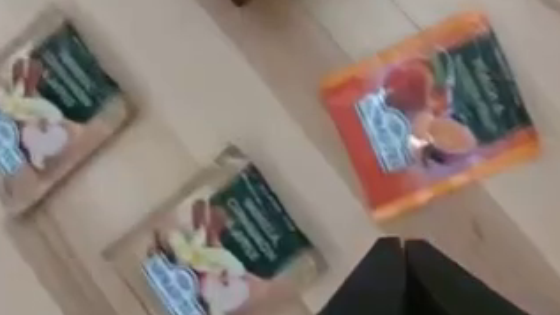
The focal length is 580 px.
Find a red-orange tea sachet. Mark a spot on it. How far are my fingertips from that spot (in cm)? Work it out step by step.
Where the fingertips would meet: at (402, 257), depth ≈ 10.9 cm
Red-orange tea sachet: at (428, 112), depth ≈ 23.9 cm
Forward = object depth − fingertip depth = 23.9 − 10.9 = 13.0 cm
Right of the fingertips ≈ 2.3 cm
Down from the fingertips ≈ -3.8 cm
Total distance = √(forward² + right² + down²) = √(13.0² + 2.3² + (-3.8)²) = 13.7 cm
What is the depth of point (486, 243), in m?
0.233
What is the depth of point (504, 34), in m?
0.241
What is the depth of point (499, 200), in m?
0.234
